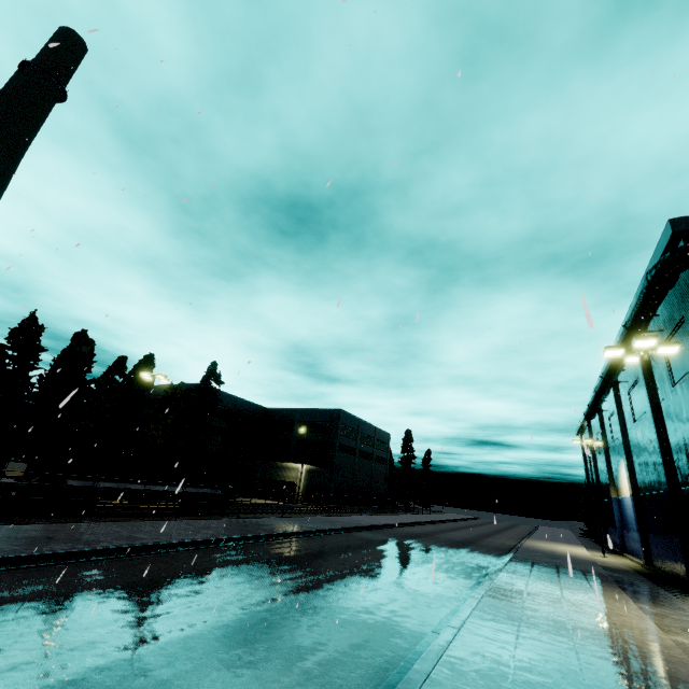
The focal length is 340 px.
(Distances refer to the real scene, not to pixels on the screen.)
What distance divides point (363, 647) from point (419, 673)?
1886 millimetres

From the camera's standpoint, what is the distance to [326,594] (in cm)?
1102

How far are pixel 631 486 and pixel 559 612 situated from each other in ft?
77.7

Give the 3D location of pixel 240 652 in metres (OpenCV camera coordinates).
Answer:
(-2.05, 6.07, 6.79)

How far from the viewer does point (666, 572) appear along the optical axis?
23203 mm

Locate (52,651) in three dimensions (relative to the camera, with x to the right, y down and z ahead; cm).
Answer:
(-512, 539, 604)

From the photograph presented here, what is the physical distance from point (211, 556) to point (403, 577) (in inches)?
316

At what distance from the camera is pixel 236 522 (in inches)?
888

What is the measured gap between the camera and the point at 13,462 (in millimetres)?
33250

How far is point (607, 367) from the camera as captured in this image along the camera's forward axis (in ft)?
88.1

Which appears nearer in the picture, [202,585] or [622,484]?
[202,585]

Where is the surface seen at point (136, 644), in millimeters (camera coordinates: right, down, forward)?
(-4008, 5769, 6629)

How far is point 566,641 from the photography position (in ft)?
28.8

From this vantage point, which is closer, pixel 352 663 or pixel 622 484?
pixel 352 663

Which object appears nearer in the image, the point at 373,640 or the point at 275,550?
the point at 373,640

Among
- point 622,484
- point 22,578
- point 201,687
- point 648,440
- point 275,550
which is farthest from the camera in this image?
point 622,484

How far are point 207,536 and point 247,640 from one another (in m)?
10.8

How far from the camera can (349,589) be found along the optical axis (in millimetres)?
11891

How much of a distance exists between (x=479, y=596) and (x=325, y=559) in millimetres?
7202

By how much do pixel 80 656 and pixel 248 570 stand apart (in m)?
7.43

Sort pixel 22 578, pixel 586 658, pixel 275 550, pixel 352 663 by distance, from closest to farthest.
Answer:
pixel 352 663 → pixel 586 658 → pixel 22 578 → pixel 275 550

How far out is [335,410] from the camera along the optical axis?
59.2 m

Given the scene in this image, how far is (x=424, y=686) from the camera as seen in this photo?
588 cm
